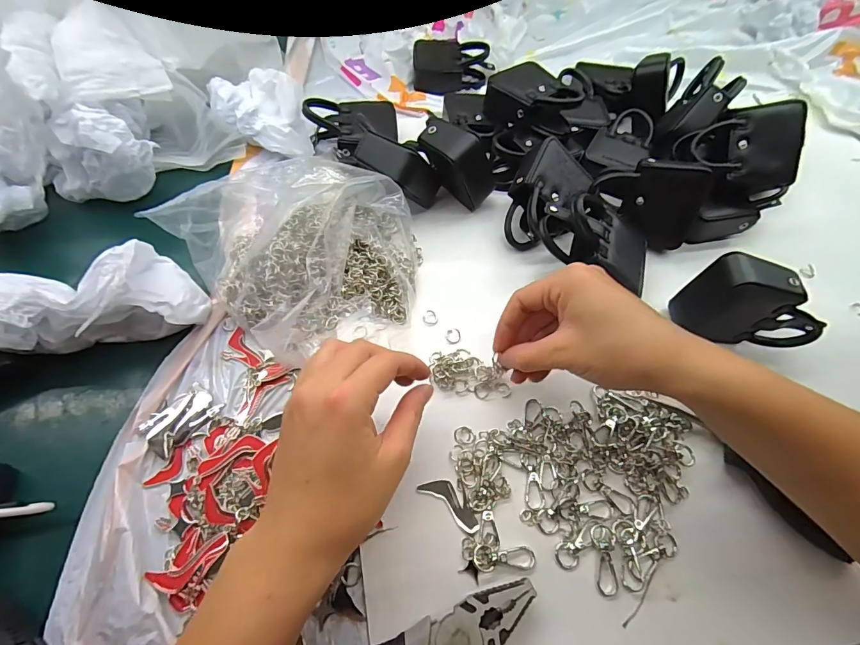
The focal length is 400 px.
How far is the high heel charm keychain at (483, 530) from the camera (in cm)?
26.5
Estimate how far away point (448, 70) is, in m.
0.51
